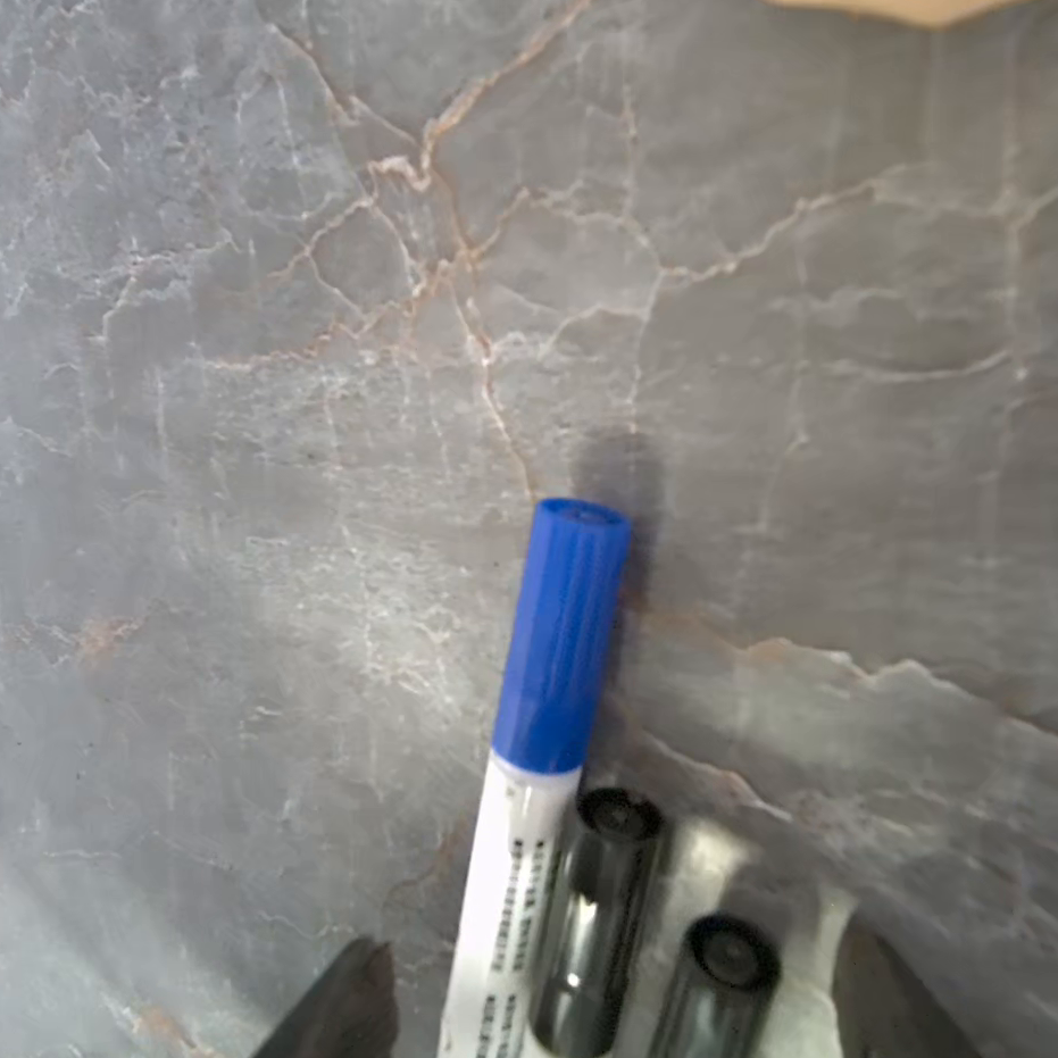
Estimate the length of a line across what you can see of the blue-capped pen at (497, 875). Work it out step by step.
Actual size ≈ 1.2 cm
Endpoints: (468, 870), (550, 885)
Apparent size = √((550 − 468)² + (885 − 870)²) = 83 px
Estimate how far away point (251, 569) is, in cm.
15.7
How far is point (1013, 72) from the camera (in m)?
0.075
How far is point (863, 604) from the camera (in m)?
0.090
